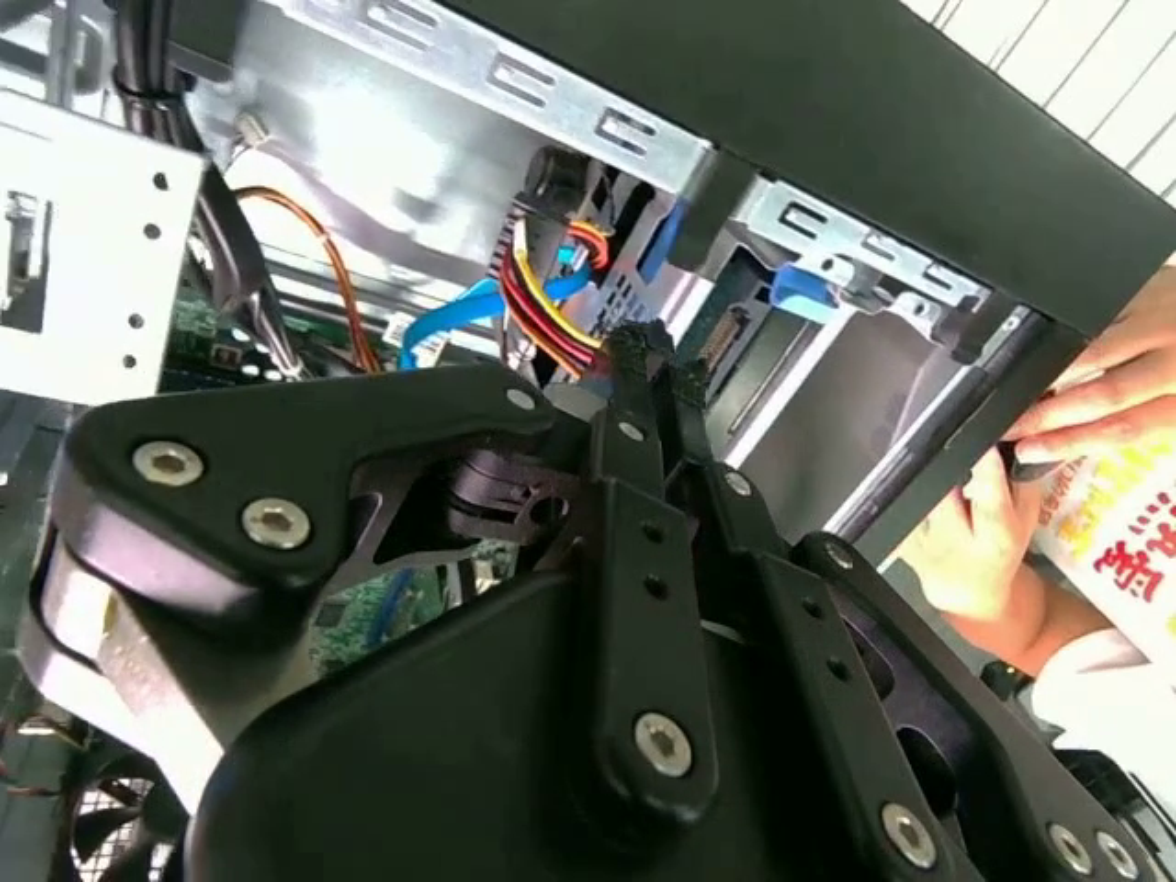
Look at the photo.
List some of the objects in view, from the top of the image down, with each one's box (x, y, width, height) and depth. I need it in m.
- black cable bundle: [114, 0, 191, 377], 0.141 m
- orange wire: [235, 186, 145, 187], 0.283 m
- blue flat cable: [638, 200, 49, 85], 0.217 m
- orange wire: [570, 220, 38, 50], 0.212 m
- blue flat cable: [399, 265, 193, 106], 0.219 m
- green circuit board: [165, 279, 232, 101], 0.300 m
- blue flat cable: [366, 570, 47, 79], 0.412 m
- green circuit board: [311, 570, 136, 106], 0.434 m
- black cooling fan: [70, 753, 117, 129], 0.338 m

